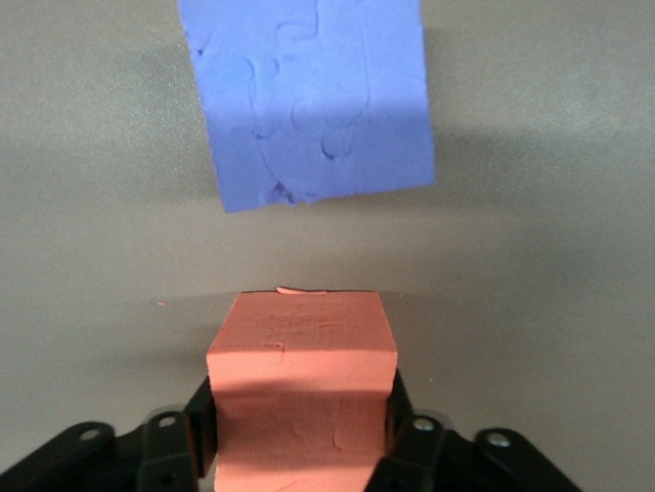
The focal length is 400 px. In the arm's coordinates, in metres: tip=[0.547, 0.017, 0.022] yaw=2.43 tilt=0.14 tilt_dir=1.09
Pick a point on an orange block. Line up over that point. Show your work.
Orange block: at (301, 364)
Where the gripper would land: (305, 400)
Gap right in the picture ~ 0.000 m
Gap up in the picture ~ 0.033 m
Picture right, in the arm's axes = (cos(yaw), sin(yaw)) = (cos(2.43), sin(2.43)) = (-0.757, 0.653)
Picture up, in the arm's axes = (-sin(yaw), cos(yaw)) = (-0.653, -0.757)
Move = gap right * picture right + gap up * picture up = 0.000 * (-0.757, 0.653) + 0.033 * (-0.653, -0.757) = (-0.022, -0.025) m
Target = tip + move = (0.547, 0.017) + (-0.022, -0.025) = (0.525, -0.008) m
Length of the move = sqrt((-0.022)**2 + (-0.025)**2) = 0.033 m
Lined up before moving (within 0.02 m)? 0.033 >= 0.02, so no
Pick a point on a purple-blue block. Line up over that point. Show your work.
Purple-blue block: at (312, 91)
Where the gripper would land: (305, 400)
Gap right in the picture ~ 0.006 m
Gap up in the picture ~ 0.115 m
Picture right, in the arm's axes = (cos(yaw), sin(yaw)) = (cos(2.43), sin(2.43)) = (-0.757, 0.653)
Picture up, in the arm's axes = (-sin(yaw), cos(yaw)) = (-0.653, -0.757)
Move = gap right * picture right + gap up * picture up = 0.006 * (-0.757, 0.653) + 0.115 * (-0.653, -0.757) = (-0.080, -0.083) m
Target = tip + move = (0.547, 0.017) + (-0.080, -0.083) = (0.467, -0.066) m
Length of the move = sqrt((-0.080)**2 + (-0.083)**2) = 0.115 m
Lined up before moving (within 0.02 m)? 0.115 >= 0.02, so no
